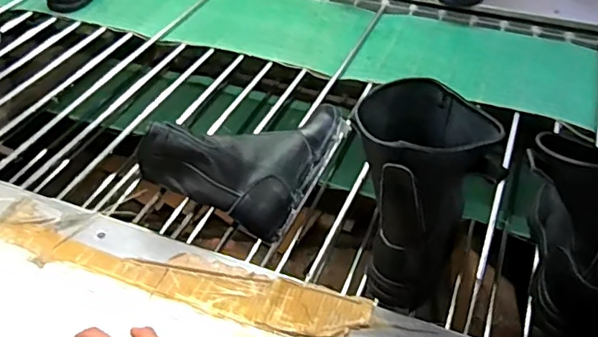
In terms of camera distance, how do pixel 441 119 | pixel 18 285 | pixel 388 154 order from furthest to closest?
pixel 18 285 > pixel 441 119 > pixel 388 154

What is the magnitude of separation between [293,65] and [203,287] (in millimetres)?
555

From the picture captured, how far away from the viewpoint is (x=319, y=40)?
1156mm

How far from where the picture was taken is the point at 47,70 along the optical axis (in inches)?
45.13

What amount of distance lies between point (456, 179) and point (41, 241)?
55.6 centimetres

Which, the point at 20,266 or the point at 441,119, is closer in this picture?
the point at 441,119

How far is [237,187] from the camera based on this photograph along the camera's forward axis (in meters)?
0.757

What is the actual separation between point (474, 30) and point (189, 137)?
759 mm

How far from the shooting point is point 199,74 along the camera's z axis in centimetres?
112.1

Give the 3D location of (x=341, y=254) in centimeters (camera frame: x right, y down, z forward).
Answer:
(12.3, 24.4, 154.2)

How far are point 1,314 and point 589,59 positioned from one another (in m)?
1.129

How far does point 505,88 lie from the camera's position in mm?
1028

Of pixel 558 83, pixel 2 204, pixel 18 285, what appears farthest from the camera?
pixel 558 83

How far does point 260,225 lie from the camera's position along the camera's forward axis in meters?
0.767

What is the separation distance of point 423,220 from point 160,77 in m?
0.749

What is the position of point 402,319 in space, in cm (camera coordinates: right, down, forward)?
(12.4, 18.0, 64.3)

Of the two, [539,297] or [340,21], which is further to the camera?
[340,21]

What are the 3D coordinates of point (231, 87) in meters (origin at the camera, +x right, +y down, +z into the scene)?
(-0.133, -0.161, 1.064)

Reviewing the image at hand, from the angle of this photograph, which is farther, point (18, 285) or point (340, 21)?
point (340, 21)

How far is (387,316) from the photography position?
0.647 meters

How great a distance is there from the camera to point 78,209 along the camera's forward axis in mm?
803

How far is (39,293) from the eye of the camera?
687mm

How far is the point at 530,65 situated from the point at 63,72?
979 mm
